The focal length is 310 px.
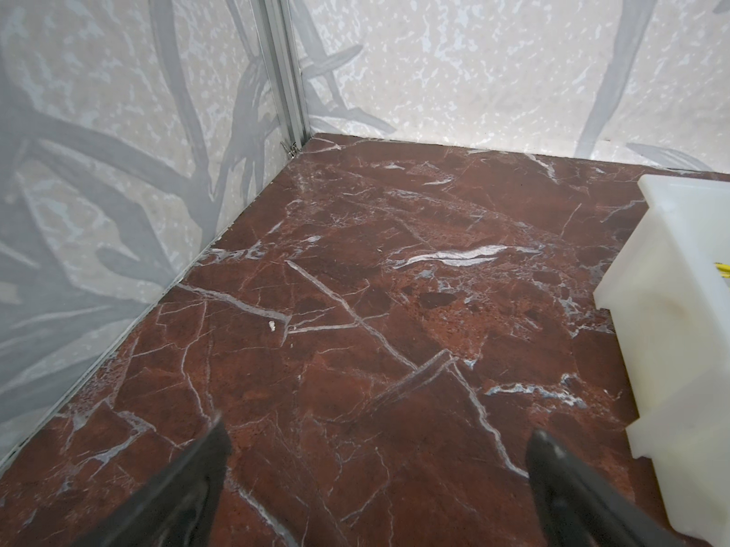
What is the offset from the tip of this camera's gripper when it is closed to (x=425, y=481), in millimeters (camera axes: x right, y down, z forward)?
(28, 48, 61)

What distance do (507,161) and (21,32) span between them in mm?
411

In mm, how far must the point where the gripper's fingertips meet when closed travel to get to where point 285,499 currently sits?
93

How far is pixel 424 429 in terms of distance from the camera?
171mm

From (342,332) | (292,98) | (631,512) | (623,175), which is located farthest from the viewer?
(292,98)

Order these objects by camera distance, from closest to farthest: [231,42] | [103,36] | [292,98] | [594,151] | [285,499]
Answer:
[285,499] → [103,36] → [231,42] → [594,151] → [292,98]

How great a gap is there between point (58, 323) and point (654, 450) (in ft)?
1.270

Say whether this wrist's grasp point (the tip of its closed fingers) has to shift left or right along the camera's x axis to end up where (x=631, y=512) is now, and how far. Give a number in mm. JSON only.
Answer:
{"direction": "right", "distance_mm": 52}

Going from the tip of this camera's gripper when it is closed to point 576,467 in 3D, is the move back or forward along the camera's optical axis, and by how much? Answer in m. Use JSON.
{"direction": "back", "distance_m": 0.022}

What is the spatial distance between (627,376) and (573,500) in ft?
0.498

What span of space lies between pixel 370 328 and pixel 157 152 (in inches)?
10.01

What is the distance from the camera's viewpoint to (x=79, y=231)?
0.246 metres

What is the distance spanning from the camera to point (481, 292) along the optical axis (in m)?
0.230

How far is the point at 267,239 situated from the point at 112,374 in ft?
0.472

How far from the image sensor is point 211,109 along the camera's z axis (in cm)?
34.0

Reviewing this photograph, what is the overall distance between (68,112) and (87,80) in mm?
28

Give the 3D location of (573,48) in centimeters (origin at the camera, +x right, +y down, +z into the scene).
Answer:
(22.4, -22.5, 31.9)

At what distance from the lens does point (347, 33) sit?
1.245ft

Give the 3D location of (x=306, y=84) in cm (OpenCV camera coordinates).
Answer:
(-8.2, -25.0, 43.6)

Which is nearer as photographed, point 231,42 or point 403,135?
point 231,42

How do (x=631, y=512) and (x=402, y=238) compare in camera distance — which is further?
(x=402, y=238)

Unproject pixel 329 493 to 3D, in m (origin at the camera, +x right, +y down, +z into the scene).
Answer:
(-0.018, 0.103, 0.155)

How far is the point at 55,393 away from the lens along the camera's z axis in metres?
0.248

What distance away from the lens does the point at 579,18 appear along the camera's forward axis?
303 millimetres

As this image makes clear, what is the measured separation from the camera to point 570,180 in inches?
12.55

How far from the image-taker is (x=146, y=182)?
289 mm
